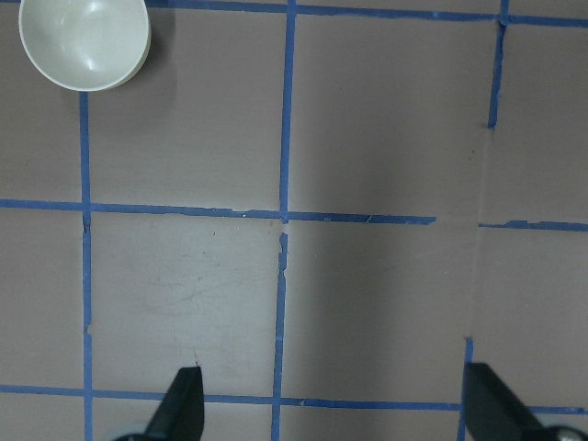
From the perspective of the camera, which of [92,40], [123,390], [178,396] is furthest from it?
[123,390]

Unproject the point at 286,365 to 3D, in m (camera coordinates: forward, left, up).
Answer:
(0.540, 0.013, -0.181)

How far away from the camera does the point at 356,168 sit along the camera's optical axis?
0.512 meters

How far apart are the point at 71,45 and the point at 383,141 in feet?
1.233

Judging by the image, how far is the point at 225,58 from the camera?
0.496m

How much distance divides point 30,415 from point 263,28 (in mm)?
565

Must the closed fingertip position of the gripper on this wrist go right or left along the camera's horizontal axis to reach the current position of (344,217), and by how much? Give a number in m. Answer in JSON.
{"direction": "right", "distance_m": 0.046}

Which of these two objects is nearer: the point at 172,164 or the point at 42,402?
the point at 172,164

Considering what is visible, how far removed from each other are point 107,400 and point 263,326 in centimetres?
22.3

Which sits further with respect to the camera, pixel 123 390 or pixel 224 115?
pixel 123 390

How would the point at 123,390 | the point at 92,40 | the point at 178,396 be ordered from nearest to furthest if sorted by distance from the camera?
the point at 178,396 < the point at 92,40 < the point at 123,390

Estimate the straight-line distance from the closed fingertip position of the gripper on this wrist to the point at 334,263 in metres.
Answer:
0.366

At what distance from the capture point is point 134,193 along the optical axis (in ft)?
1.687

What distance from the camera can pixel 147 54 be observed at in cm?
45.6

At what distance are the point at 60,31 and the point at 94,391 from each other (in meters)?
0.436

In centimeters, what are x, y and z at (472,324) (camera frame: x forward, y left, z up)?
(53.2, -22.0, -12.8)

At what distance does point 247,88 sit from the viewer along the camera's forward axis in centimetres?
50.0

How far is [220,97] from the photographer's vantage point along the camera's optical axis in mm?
502

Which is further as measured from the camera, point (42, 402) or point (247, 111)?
point (42, 402)

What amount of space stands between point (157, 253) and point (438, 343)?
0.367 meters

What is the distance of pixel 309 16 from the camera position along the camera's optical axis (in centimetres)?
49.1

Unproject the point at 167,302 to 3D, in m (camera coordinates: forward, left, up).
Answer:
(0.530, 0.160, -0.100)

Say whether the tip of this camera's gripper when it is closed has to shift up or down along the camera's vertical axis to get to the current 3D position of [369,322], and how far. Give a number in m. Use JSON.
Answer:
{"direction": "down", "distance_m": 0.067}

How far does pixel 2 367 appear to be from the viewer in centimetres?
53.9

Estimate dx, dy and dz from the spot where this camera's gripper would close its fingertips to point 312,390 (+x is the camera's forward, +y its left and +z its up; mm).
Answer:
(384, -8, -158)

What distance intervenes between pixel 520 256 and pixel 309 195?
0.270 meters

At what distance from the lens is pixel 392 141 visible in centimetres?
50.8
